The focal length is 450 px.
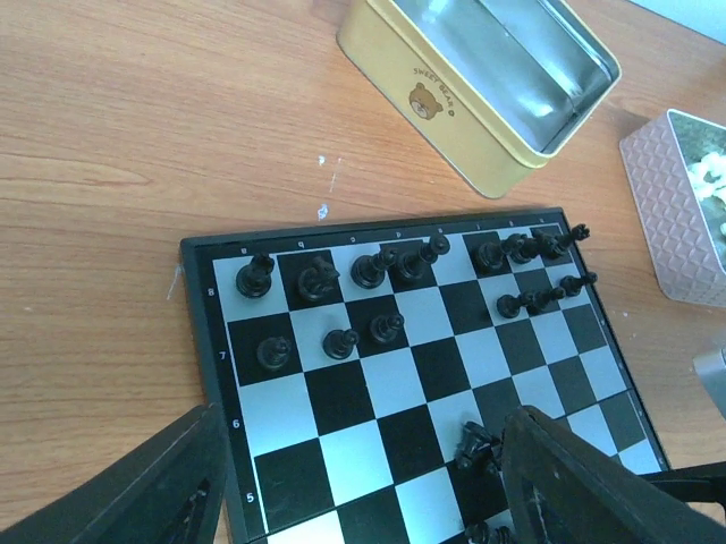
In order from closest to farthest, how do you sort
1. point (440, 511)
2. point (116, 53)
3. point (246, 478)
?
point (246, 478) → point (440, 511) → point (116, 53)

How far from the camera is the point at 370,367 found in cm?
23.5

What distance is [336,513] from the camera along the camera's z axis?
20.2cm

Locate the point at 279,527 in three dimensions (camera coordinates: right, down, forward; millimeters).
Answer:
(-35, 111, 191)

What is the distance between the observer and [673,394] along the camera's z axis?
0.344m

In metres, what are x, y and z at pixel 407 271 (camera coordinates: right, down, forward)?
(0.028, -0.001, 0.257)

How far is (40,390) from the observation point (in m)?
0.189

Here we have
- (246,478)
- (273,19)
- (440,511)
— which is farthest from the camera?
(273,19)

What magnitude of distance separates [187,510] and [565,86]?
46.3 cm

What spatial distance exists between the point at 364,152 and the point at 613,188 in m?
0.255

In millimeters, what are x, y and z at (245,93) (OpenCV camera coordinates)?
(-74, -117, 286)

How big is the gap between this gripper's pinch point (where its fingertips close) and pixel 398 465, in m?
0.142

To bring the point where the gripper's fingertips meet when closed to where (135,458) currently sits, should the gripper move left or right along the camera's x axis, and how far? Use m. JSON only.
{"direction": "left", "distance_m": 0.036}

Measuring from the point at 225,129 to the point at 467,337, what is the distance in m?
0.194

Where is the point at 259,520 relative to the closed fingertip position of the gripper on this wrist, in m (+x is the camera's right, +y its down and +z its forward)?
(-0.044, 0.072, 0.094)

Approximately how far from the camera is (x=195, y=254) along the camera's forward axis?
0.220 meters

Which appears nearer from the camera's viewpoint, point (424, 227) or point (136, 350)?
point (136, 350)

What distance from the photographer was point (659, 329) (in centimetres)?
36.6

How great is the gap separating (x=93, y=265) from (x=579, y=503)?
0.224 meters

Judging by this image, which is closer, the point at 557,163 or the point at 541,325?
the point at 541,325

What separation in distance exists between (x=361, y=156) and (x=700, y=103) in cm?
51.2

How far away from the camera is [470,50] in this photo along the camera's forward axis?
394mm

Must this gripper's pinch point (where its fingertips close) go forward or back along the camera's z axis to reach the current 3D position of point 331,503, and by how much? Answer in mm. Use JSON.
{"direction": "forward", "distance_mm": 108}

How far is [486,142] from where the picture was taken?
1.000 feet

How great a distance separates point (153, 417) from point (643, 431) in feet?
0.999

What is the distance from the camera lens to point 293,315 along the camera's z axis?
9.00 inches

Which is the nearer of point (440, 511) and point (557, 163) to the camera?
point (440, 511)
